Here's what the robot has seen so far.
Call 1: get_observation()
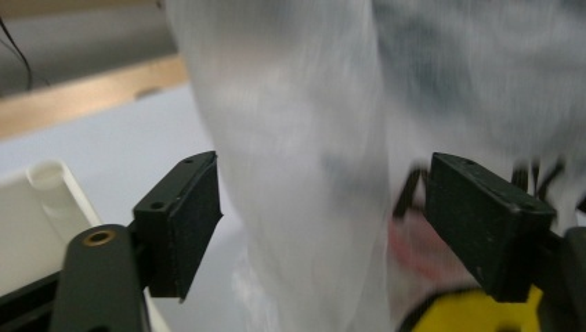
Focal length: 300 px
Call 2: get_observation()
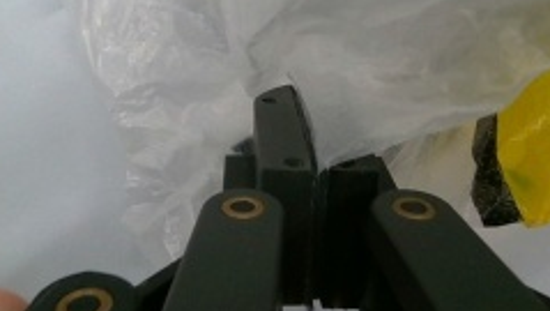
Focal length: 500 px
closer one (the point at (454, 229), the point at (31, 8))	The point at (454, 229)
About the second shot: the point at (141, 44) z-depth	117 millimetres
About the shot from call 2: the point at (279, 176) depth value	76 millimetres
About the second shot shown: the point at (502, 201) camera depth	107 millimetres
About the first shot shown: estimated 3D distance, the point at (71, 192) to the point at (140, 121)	167 millimetres
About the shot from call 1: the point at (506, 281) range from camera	74 millimetres
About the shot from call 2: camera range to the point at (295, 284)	79 millimetres
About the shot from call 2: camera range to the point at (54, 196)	111 millimetres
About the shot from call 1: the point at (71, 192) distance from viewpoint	171 millimetres
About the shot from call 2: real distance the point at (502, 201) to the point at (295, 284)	54 millimetres
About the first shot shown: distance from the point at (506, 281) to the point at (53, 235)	240 millimetres
